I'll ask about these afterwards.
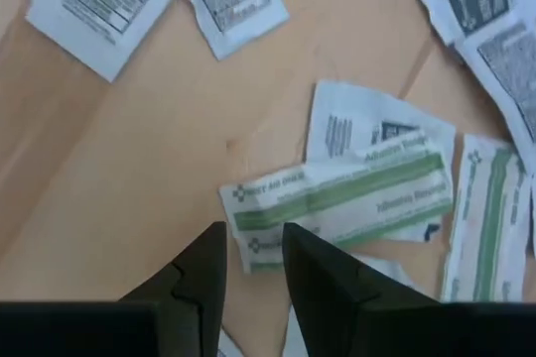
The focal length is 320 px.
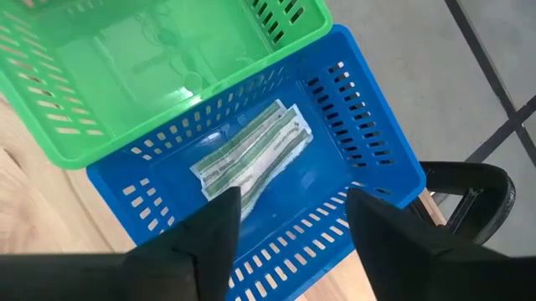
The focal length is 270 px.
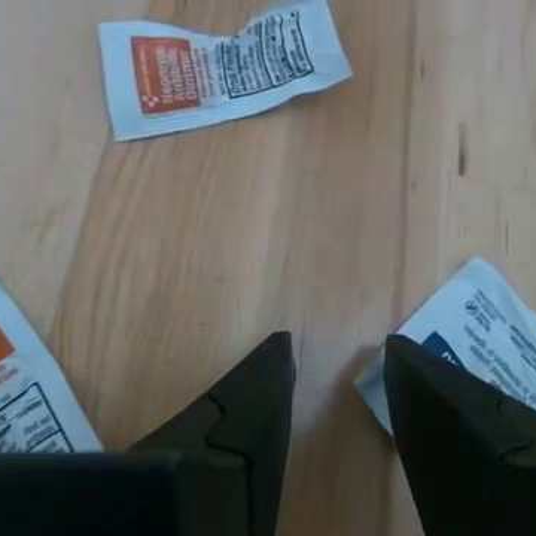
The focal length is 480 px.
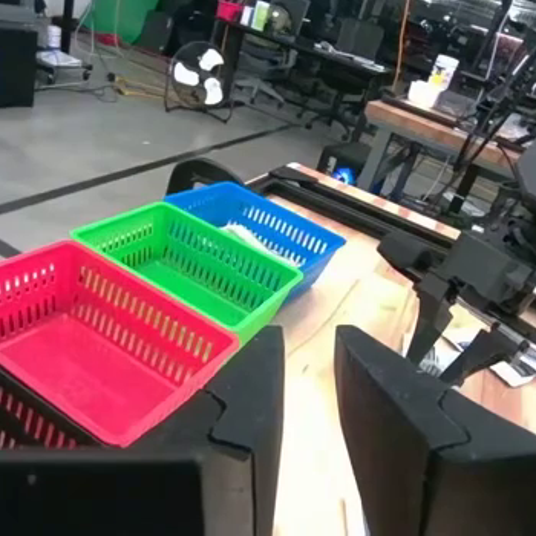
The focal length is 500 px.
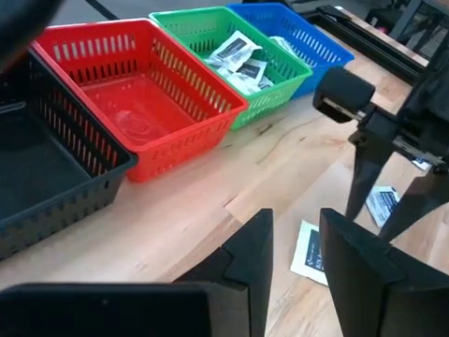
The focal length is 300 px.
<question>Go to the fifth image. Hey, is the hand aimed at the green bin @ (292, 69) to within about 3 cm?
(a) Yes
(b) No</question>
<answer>b</answer>
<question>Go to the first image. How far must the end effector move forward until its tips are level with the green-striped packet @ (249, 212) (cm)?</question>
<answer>1.1 cm</answer>
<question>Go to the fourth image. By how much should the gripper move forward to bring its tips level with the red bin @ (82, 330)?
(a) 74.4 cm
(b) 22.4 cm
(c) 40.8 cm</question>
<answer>b</answer>
